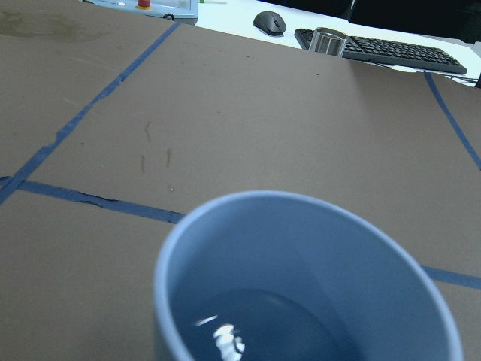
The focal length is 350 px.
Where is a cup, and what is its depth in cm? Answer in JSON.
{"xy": [329, 41], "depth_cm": 57.3}
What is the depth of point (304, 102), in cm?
41.6
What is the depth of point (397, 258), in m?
0.147
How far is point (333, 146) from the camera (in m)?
0.353
